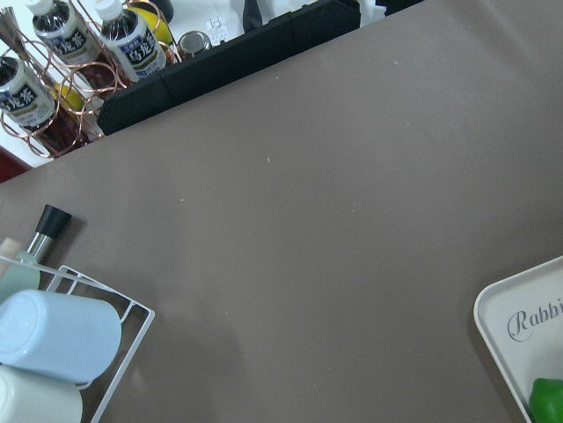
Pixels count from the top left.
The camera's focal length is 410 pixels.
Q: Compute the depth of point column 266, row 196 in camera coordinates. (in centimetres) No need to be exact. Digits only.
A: 50
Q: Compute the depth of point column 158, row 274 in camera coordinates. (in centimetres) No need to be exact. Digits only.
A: 49
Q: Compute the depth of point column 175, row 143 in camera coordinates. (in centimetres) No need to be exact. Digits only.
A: 54
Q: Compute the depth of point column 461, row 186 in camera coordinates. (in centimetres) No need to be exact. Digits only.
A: 48
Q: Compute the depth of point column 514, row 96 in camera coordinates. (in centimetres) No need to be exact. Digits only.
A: 52
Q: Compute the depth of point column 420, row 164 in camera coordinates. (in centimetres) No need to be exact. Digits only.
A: 50
